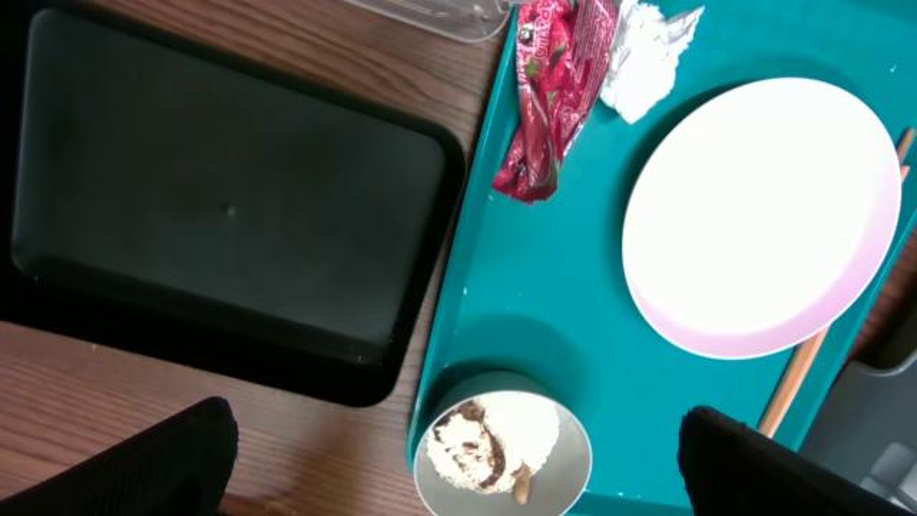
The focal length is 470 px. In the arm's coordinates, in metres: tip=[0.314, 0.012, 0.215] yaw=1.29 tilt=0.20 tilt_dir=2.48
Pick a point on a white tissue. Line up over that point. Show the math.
White tissue: at (651, 40)
Going straight down, the gripper lands at: (433, 223)
Gap right in the image ≈ 0.116 m
Gap up in the image ≈ 0.106 m
Image right, in the arm's axes = (cos(yaw), sin(yaw)) = (cos(1.29), sin(1.29)) = (0.277, 0.961)
Image up, in the arm's axes = (-sin(yaw), cos(yaw)) = (-0.961, 0.277)
Move = gap right × image right + gap up × image up = 0.116 × (0.277, 0.961) + 0.106 × (-0.961, 0.277) = (-0.070, 0.141) m
Goal = tip + move = (0.314, 0.012) + (-0.070, 0.141) = (0.244, 0.153) m
Distance to move = √((-0.070)² + 0.141²) = 0.157 m
Lined up before the move (within 0.02 m)? 0.157 ≥ 0.02, so no
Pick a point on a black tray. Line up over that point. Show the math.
Black tray: at (231, 199)
Going straight down, the gripper lands at: (433, 223)
Gap right in the image ≈ -0.129 m
Gap up in the image ≈ 0.015 m
Image right, in the arm's axes = (cos(yaw), sin(yaw)) = (cos(1.29), sin(1.29)) = (0.277, 0.961)
Image up, in the arm's axes = (-sin(yaw), cos(yaw)) = (-0.961, 0.277)
Move = gap right × image right + gap up × image up = -0.129 × (0.277, 0.961) + 0.015 × (-0.961, 0.277) = (-0.050, -0.120) m
Goal = tip + move = (0.314, 0.012) + (-0.050, -0.120) = (0.264, -0.108) m
Distance to move = √((-0.050)² + (-0.120)²) = 0.130 m
Lined up before the move (within 0.02 m)? 0.130 ≥ 0.02, so no
